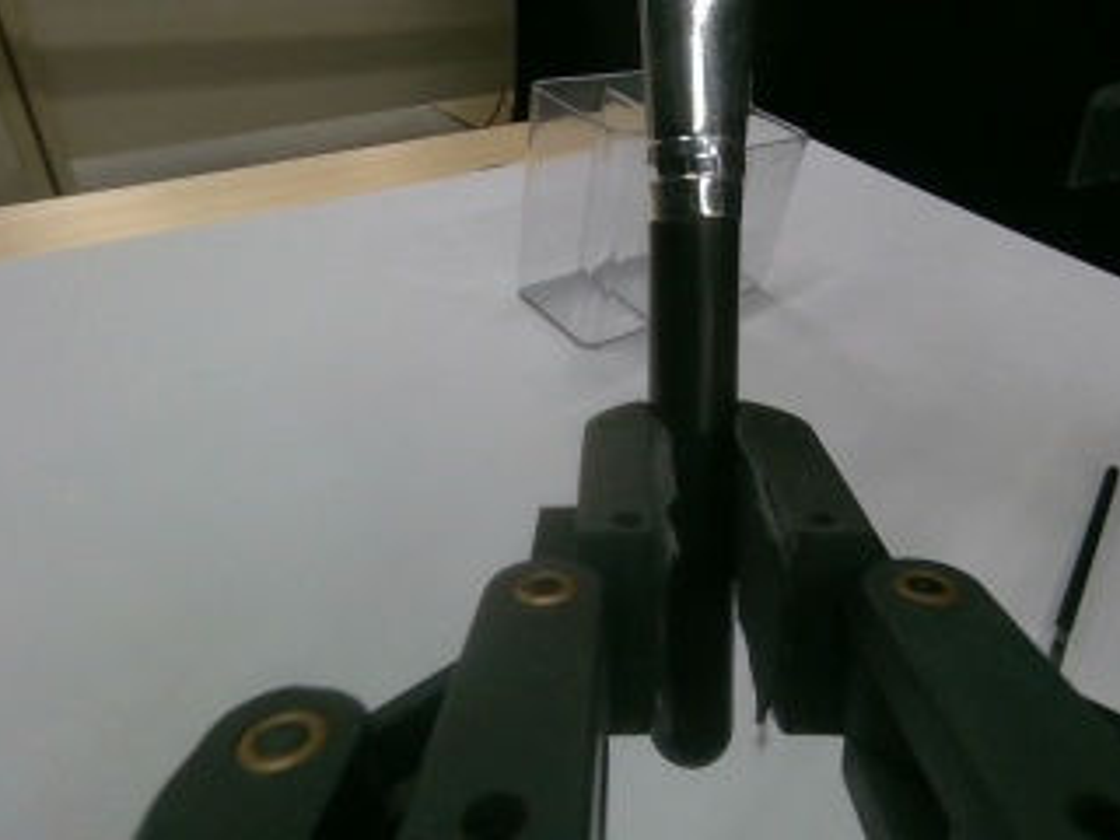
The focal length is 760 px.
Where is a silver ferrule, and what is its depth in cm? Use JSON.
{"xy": [694, 85], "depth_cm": 8.0}
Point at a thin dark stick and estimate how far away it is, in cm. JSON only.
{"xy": [1111, 474], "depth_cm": 33.1}
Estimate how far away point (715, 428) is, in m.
0.087
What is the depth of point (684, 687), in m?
0.092
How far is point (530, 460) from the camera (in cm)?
28.7
